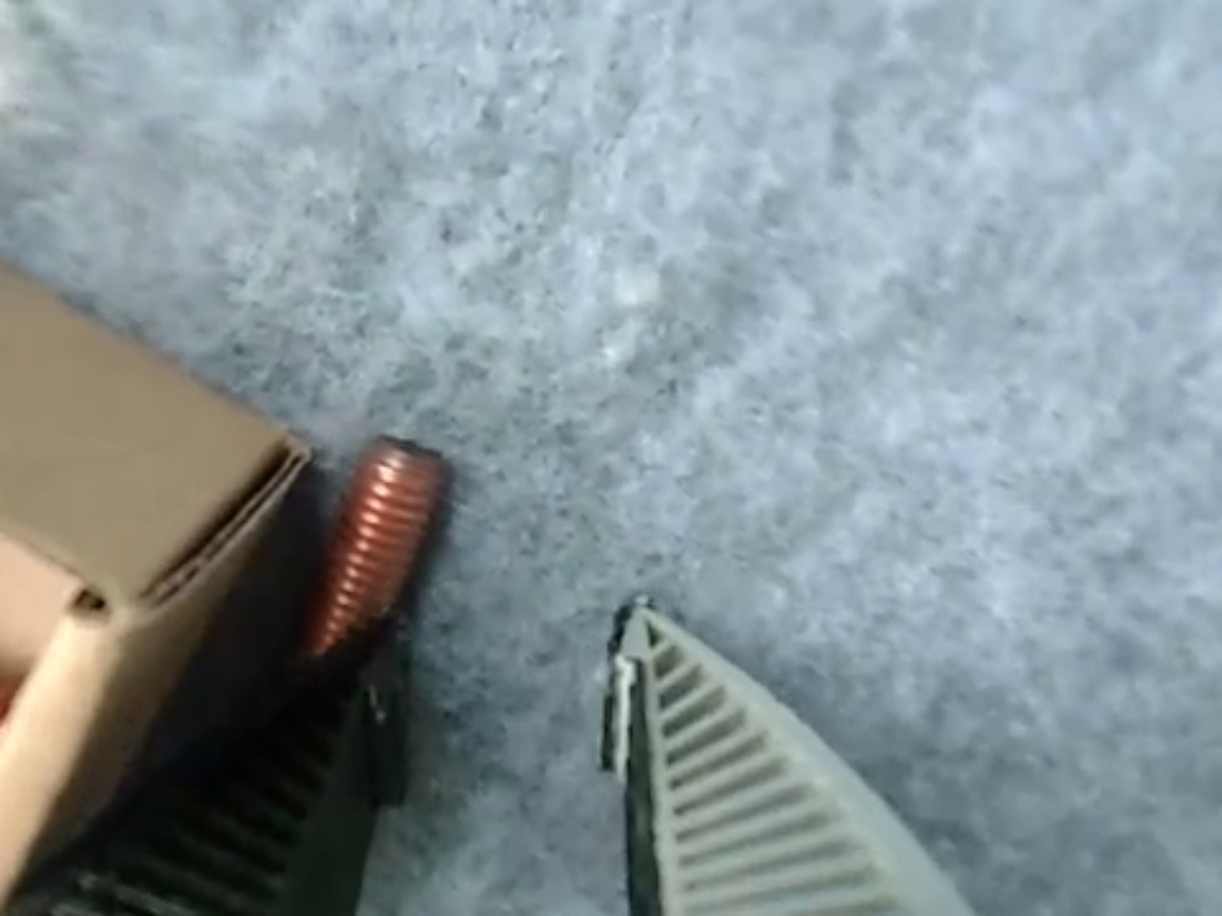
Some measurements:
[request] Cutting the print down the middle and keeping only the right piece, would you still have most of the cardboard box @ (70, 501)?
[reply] No.
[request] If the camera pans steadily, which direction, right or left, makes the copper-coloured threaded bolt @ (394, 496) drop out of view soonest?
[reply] Right.
